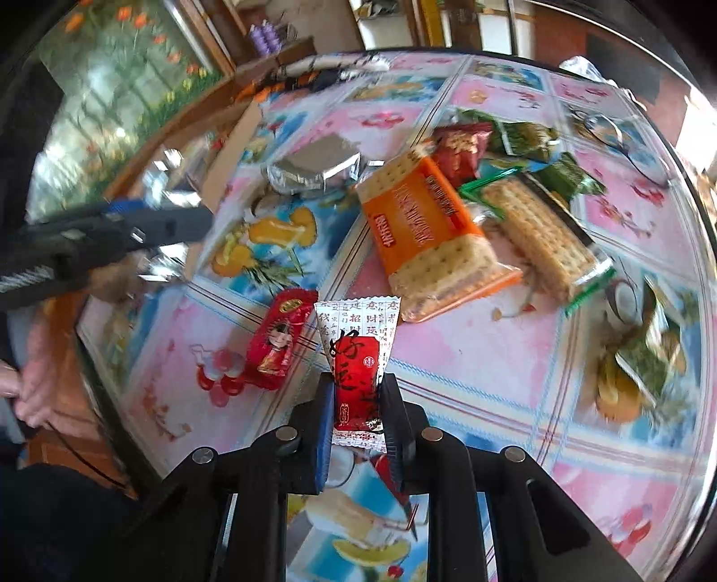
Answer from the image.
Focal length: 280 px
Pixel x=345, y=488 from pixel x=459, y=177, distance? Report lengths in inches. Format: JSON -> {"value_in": 8.4}
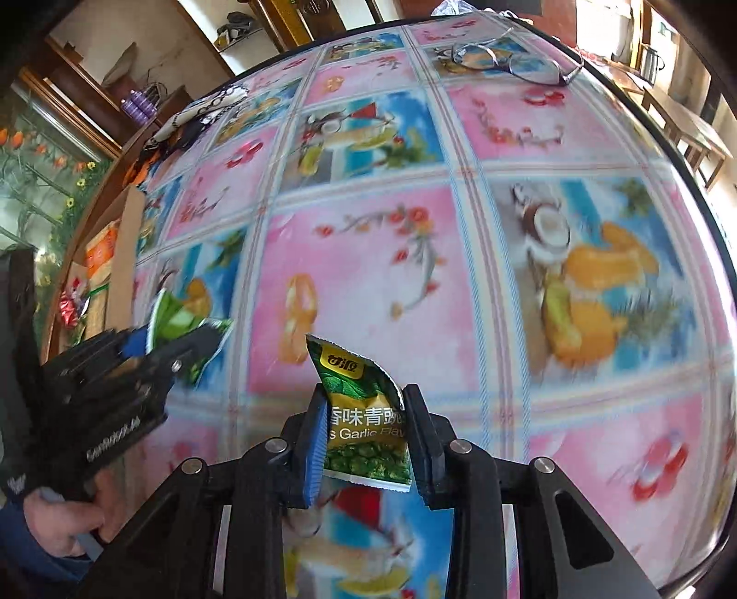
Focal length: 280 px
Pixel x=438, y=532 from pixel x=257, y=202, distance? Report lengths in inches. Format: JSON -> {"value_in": 10.0}
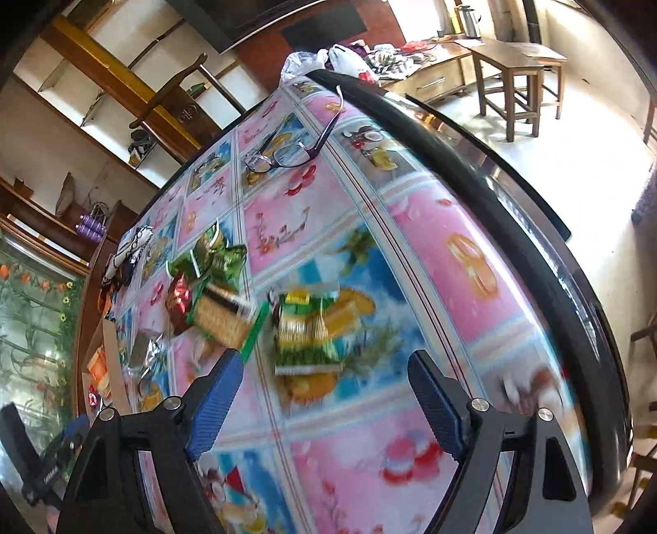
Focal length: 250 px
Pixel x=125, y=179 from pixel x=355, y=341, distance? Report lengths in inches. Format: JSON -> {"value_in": 75.7}
